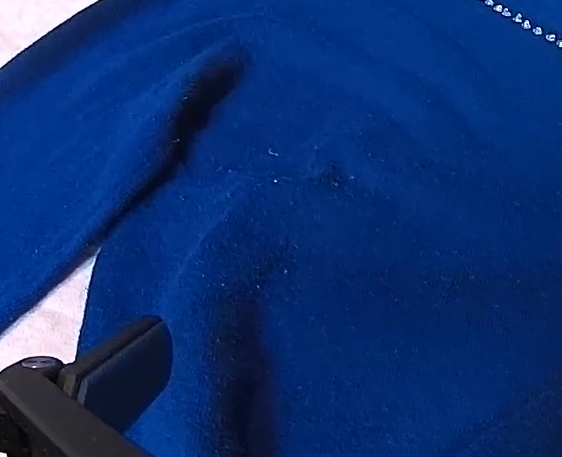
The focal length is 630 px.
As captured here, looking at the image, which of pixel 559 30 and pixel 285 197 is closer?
pixel 285 197

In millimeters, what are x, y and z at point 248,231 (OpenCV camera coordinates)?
(-12, 1, 232)

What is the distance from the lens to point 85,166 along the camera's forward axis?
270 millimetres

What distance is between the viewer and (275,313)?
21.6 centimetres

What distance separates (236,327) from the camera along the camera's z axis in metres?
0.210

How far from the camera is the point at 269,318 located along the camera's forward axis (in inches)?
8.48

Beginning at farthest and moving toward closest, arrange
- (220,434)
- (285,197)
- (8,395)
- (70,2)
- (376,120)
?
(70,2), (376,120), (285,197), (220,434), (8,395)

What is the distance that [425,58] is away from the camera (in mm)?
293

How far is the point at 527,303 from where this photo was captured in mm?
204

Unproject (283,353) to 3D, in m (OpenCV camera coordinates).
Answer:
(0.000, 0.042, 0.207)

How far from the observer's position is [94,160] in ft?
0.885

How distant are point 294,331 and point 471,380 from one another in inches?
2.40

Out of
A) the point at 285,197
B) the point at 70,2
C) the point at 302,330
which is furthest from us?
the point at 70,2

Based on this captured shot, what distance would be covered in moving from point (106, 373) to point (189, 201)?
0.144 meters

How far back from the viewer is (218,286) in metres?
0.217

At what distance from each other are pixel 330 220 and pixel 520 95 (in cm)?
11.6

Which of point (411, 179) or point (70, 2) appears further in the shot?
point (70, 2)

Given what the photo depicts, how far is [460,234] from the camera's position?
0.745 feet

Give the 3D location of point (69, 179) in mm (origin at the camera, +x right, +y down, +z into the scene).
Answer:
(-94, -20, 267)

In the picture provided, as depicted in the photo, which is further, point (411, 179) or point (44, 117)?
point (44, 117)

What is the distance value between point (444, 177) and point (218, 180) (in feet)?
0.299

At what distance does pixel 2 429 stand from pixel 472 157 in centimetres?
21.1

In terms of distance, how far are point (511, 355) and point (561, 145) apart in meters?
0.107
